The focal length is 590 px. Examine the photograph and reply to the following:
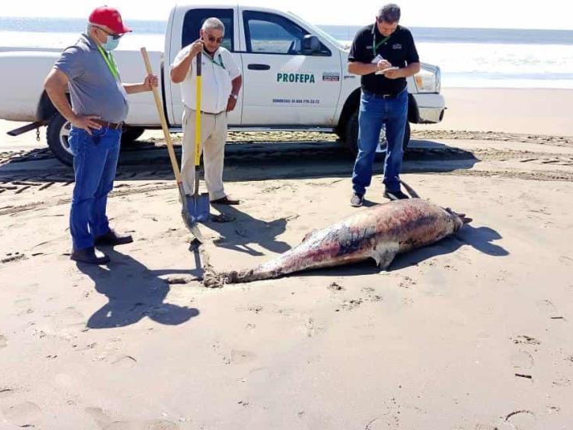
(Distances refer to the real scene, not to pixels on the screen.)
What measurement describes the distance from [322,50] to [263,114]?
1141 millimetres

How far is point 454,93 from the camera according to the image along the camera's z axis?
636 inches

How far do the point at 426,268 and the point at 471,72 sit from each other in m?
20.8

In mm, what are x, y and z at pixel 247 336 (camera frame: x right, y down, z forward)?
(-237, 746, 3644)

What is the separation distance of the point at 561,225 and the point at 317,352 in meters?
3.26

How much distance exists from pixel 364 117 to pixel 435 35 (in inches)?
2185

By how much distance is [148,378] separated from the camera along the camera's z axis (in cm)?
324

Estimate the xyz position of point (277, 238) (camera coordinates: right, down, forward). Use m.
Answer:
(-0.08, 0.21, 5.37)

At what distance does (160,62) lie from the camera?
24.3 feet

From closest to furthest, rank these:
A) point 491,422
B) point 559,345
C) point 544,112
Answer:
point 491,422, point 559,345, point 544,112

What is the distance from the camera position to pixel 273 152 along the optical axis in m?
8.76

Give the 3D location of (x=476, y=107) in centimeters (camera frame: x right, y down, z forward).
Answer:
(448, -254, 1381)

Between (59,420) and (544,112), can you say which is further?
(544,112)

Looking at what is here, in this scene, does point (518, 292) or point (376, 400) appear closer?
point (376, 400)

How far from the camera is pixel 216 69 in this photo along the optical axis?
18.0 ft

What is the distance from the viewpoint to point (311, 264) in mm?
4477

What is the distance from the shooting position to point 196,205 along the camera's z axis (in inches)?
227

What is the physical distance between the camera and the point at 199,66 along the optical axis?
17.5 feet

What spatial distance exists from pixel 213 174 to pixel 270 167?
204cm

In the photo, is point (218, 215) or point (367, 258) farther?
point (218, 215)

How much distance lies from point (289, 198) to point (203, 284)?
238 cm

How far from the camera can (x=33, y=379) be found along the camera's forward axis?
323 centimetres

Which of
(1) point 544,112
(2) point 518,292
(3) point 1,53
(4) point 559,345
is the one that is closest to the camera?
(4) point 559,345
